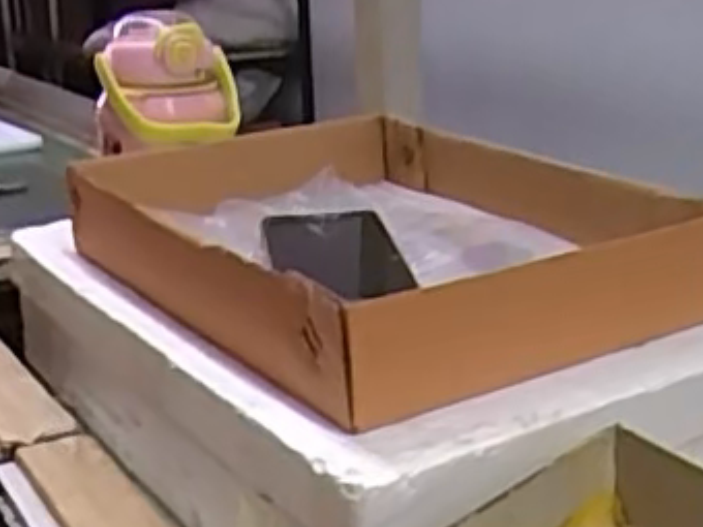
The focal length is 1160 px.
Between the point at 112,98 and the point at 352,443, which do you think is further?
the point at 112,98

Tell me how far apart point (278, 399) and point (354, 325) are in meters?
0.07

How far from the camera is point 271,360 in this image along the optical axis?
53.8 cm

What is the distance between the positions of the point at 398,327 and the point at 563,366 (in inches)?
4.10

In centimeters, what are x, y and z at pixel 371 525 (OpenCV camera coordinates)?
(0.8, 10.0, 44.5)

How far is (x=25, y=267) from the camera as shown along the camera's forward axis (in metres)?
0.82

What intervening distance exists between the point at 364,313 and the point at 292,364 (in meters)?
0.07

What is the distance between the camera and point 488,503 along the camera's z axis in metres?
0.45

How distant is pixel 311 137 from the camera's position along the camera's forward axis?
833 millimetres

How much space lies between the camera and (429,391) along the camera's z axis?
49.9 centimetres

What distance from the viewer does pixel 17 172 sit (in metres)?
1.38

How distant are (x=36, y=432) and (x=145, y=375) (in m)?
0.07

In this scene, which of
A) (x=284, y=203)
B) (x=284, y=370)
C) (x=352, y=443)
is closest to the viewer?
(x=352, y=443)

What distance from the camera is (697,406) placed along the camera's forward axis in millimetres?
534

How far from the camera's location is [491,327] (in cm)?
50.8

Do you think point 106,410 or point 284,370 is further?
point 106,410

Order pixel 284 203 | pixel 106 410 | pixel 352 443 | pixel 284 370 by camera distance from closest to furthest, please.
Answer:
pixel 352 443, pixel 284 370, pixel 106 410, pixel 284 203

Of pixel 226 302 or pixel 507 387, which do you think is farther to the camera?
pixel 226 302

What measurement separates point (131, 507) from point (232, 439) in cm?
5.4

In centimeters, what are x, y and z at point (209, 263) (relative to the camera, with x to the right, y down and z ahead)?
(-7.0, 0.0, 58.6)

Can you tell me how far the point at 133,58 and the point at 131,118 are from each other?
0.05 meters

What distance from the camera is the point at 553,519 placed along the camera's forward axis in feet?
1.52

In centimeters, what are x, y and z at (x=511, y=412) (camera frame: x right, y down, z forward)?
(6.9, 6.4, 49.6)
